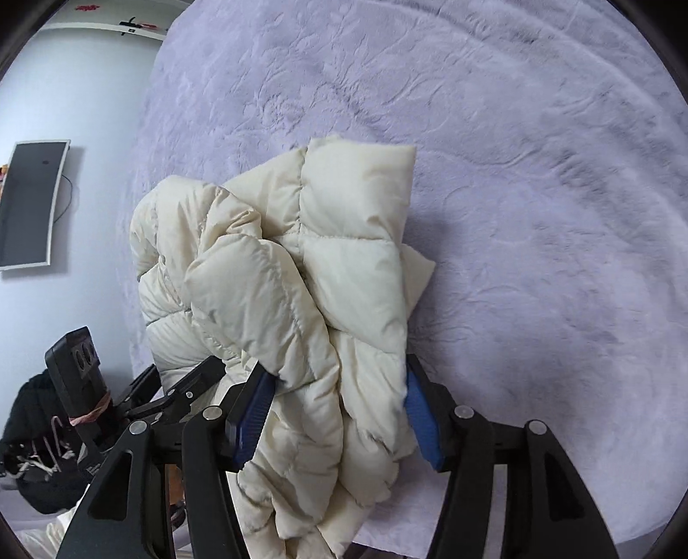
Need depth of the spot at <507, 408> from the camera.
93mm
Estimate the camera's range to the spot at <228, 320>.
95mm
Estimate the distance that separates the spot at <228, 320> and the spot at <560, 331>.
133mm
what is distance of the spot at <474, 350> to the camera
103mm
distance from camera to the spot at <450, 363>?
109mm
distance from camera to the spot at <436, 355>?
113mm
How far back from the lens is the spot at <560, 331>?
80mm
I'd like the distance from the camera to the spot at <386, 494>.
97mm
